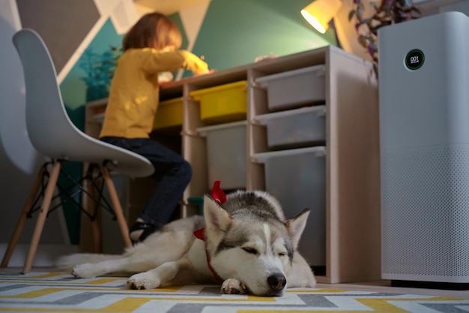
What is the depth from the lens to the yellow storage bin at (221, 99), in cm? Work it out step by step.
Edges: (189, 94), (246, 82)
True span across the view ≈ 31.0 cm
Apparent span = √((246 − 189)² + (94 − 82)²) = 58 px
Focal length ≈ 540 px
Depth = focal length × true span / apparent span = 540 × 31.0 / 58 = 288.6 cm
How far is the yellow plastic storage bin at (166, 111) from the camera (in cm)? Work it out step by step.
Edges: (181, 98), (153, 129)
True span across the view ≈ 24.6 cm
Apparent span = √((181 − 153)² + (129 − 98)²) = 42 px
Depth = focal length × true span / apparent span = 540 × 24.6 / 42 = 316.3 cm
